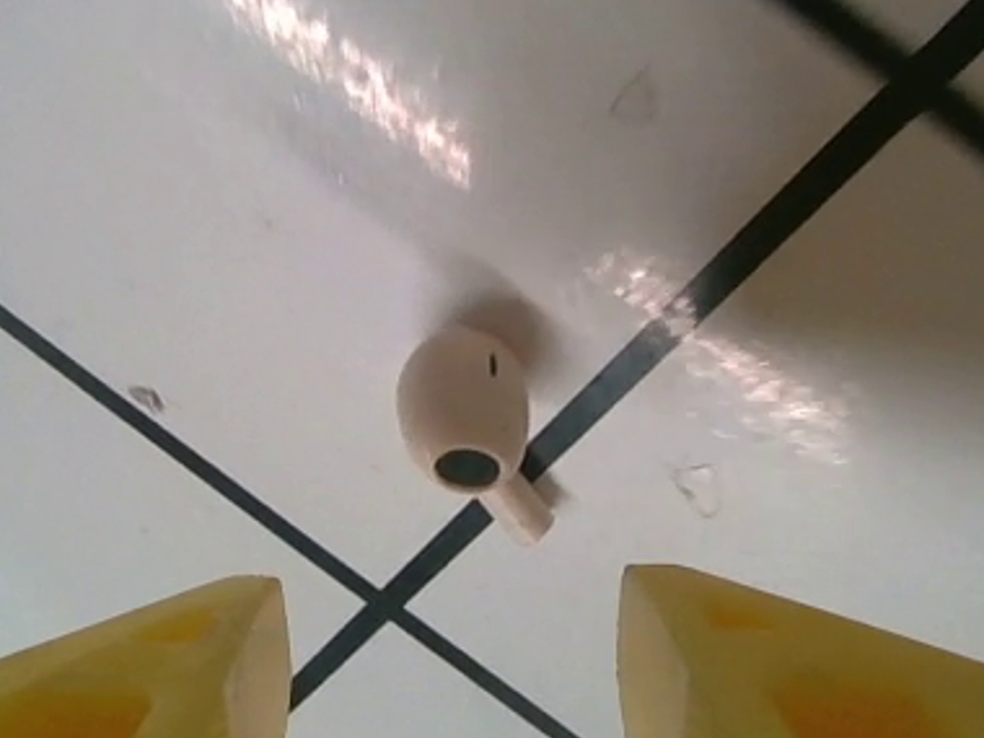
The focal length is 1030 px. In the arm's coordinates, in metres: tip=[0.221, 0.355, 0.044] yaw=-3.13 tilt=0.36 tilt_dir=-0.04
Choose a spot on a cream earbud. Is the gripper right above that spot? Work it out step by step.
Cream earbud: at (467, 420)
Where the gripper would land: (512, 487)
Offset right in the picture ≈ -0.005 m
Offset up in the picture ≈ 0.008 m
Picture right, in the arm's axes = (cos(yaw), sin(yaw)) = (cos(-3.13), sin(-3.13)) = (-1.000, -0.012)
Picture up, in the arm's axes = (-sin(yaw), cos(yaw)) = (0.012, -1.000)
Move = offset right × picture right + offset up × picture up = -0.005 × (-1.000, -0.012) + 0.008 × (0.012, -1.000) = (0.005, -0.008) m
Target = tip + move = (0.221, 0.355) + (0.005, -0.008) = (0.226, 0.347) m
Length of the move = √(0.005² + (-0.008)²) = 0.009 m
Lined up (within 0.02 m)? 0.009 < 0.02, so yes
